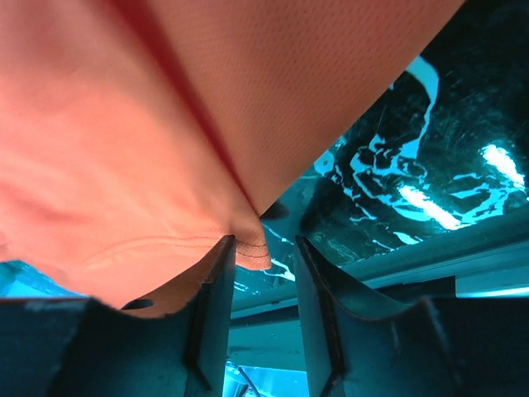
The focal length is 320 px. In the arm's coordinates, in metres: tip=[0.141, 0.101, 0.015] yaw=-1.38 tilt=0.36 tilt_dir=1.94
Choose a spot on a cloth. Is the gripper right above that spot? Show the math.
Cloth: at (160, 120)
Spot straight below the gripper: (264, 243)
Offset right in the picture ≈ -0.031 m
Offset up in the picture ≈ 0.066 m
Picture right, in the arm's axes = (cos(yaw), sin(yaw)) = (cos(-1.38), sin(-1.38)) = (0.190, -0.982)
Picture up, in the arm's axes = (-sin(yaw), cos(yaw)) = (0.982, 0.190)
Move = offset right × picture right + offset up × picture up = -0.031 × (0.190, -0.982) + 0.066 × (0.982, 0.190) = (0.059, 0.043) m
New position = tip + move = (0.141, 0.101) + (0.059, 0.043) = (0.200, 0.144) m
Distance to move = √(0.059² + 0.043²) = 0.073 m
Lined up (within 0.02 m)? 0.073 ≥ 0.02, so no
